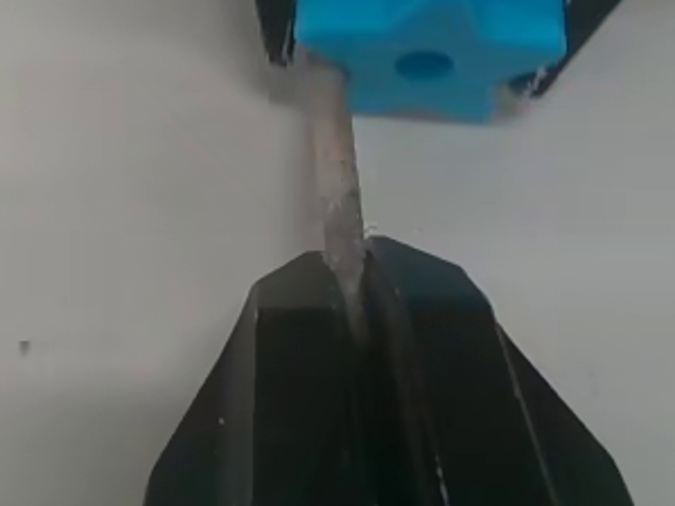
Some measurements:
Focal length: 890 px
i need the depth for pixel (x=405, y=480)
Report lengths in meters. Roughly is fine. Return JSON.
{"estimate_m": 0.07}

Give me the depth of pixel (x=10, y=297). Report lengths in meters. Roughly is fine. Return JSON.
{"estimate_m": 0.10}

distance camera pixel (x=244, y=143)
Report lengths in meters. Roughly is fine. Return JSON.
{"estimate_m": 0.11}

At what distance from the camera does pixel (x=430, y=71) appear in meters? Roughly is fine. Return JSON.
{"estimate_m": 0.11}

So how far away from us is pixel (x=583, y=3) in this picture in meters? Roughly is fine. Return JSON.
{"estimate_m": 0.10}

